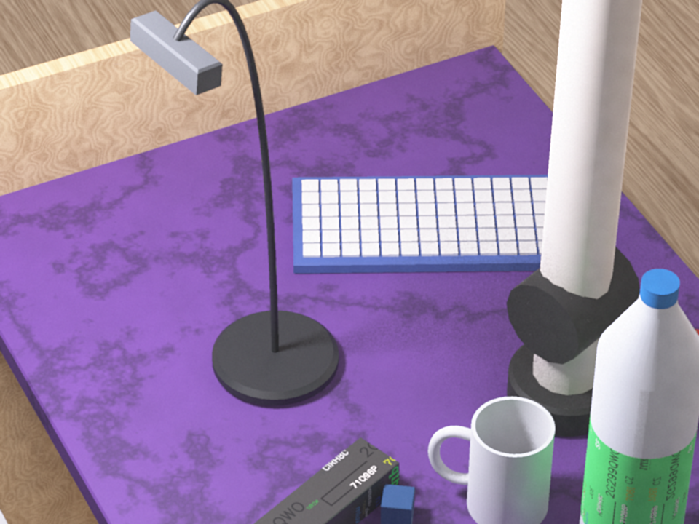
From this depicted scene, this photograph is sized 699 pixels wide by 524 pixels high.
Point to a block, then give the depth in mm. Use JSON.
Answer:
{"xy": [397, 504], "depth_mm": 2239}

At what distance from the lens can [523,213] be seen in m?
2.537

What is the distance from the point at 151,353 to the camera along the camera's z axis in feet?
7.915

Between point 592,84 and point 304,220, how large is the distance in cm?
51.1

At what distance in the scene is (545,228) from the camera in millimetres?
2228

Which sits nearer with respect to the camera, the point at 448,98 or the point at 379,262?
the point at 379,262

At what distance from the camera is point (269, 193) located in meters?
2.253

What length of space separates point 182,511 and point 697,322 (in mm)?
534

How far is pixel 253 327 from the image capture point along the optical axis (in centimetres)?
241.4

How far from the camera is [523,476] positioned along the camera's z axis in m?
2.202

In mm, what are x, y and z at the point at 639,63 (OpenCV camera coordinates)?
(440, -301, 3928)

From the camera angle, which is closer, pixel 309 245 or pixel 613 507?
pixel 613 507

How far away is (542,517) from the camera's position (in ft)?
7.413

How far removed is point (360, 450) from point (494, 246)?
0.318 meters

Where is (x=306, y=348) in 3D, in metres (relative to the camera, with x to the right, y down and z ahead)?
(-0.040, 0.080, 2.393)

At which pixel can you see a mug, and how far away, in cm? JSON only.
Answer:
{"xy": [504, 461], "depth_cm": 219.0}

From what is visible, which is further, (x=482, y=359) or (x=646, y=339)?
(x=482, y=359)

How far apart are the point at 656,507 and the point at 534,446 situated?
15.3cm

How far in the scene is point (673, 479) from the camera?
2133mm
